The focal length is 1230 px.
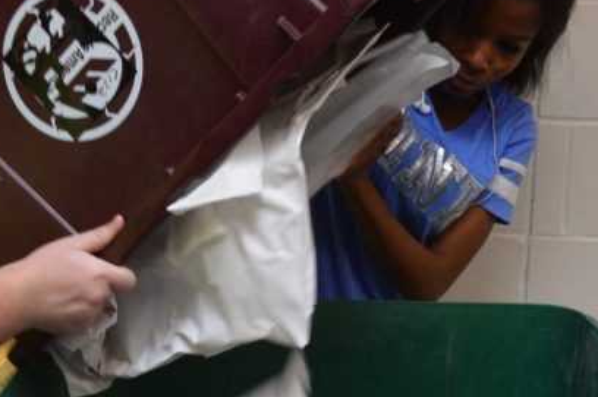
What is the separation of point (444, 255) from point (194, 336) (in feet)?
1.95

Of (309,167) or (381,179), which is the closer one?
(309,167)

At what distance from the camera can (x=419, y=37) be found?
125 cm

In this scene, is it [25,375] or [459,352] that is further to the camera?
[459,352]

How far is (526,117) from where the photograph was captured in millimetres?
1703

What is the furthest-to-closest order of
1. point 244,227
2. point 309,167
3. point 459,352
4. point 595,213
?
point 595,213
point 459,352
point 309,167
point 244,227

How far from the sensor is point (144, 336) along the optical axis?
116cm

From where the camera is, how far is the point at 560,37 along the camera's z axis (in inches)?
70.6

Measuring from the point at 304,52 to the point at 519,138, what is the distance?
74cm

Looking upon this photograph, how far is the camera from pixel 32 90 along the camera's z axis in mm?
1141

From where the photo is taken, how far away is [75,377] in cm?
121

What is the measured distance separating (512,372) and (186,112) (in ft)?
2.12

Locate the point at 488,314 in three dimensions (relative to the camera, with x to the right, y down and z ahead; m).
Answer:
(0.23, 0.14, 1.51)

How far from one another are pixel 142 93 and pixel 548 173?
3.07 feet

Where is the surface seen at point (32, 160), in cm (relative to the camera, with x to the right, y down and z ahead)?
(-25, -4, 115)

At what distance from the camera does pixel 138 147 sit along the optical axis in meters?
1.09

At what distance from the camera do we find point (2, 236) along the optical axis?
1.17 meters

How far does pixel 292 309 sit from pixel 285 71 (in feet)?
0.67

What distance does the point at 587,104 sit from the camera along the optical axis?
1856 millimetres

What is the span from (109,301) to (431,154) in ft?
2.20

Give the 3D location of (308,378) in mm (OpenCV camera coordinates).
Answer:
(11, 211, 1430)

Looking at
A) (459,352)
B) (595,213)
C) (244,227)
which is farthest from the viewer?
(595,213)

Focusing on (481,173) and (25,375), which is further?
(481,173)
